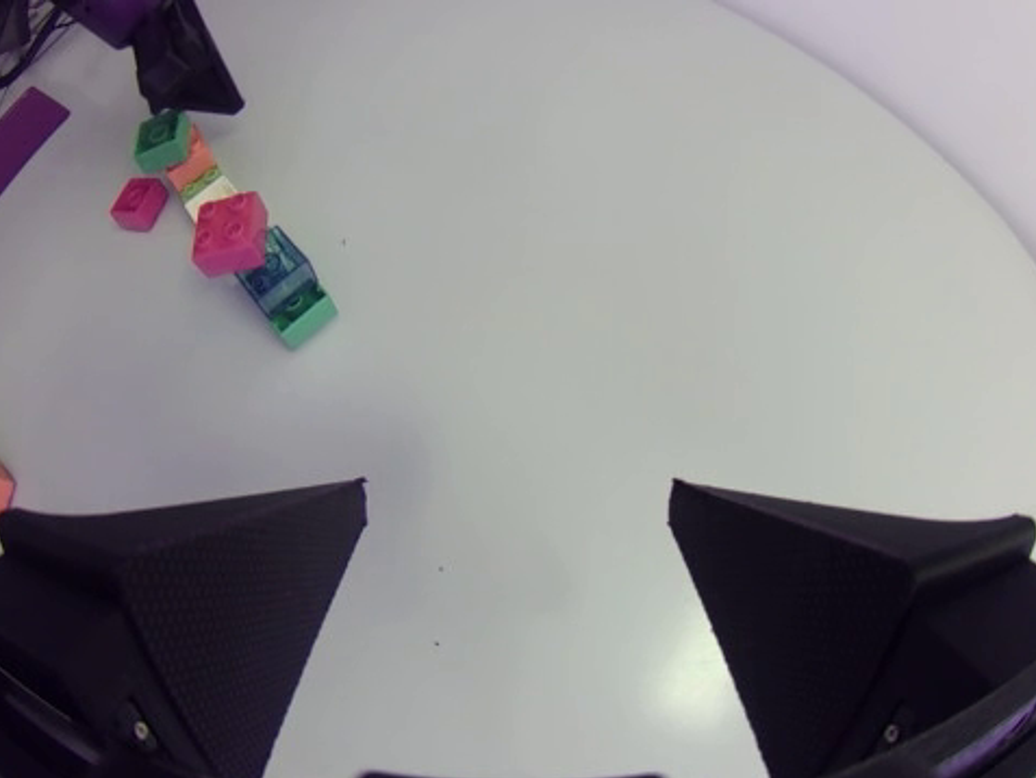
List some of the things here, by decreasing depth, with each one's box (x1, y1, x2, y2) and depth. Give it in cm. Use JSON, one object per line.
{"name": "orange toy brick", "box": [165, 126, 217, 193], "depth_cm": 24.2}
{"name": "pink toy brick", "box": [111, 178, 169, 233], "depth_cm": 24.0}
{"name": "green toy brick", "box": [269, 285, 339, 348], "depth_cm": 22.1}
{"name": "green toy brick", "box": [135, 111, 191, 174], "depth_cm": 20.9}
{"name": "blue toy brick", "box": [237, 226, 319, 315], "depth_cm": 20.5}
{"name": "pink toy brick", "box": [191, 191, 267, 276], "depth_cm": 18.3}

